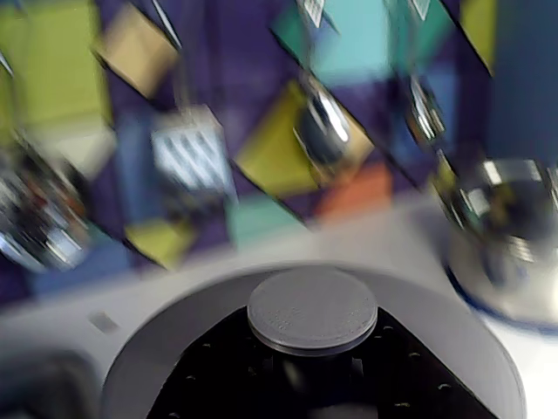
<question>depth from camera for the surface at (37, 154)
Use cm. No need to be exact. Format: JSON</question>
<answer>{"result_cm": 26}</answer>
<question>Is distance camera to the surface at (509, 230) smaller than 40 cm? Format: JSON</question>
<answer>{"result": true}</answer>
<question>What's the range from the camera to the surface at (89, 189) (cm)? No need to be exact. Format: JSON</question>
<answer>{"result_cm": 28}</answer>
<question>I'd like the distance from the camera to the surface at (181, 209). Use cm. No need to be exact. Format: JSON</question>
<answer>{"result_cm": 31}</answer>
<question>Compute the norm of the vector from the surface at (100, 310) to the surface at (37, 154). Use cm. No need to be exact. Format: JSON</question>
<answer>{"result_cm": 8}</answer>
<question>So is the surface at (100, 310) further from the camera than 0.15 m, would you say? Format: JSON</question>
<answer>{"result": true}</answer>
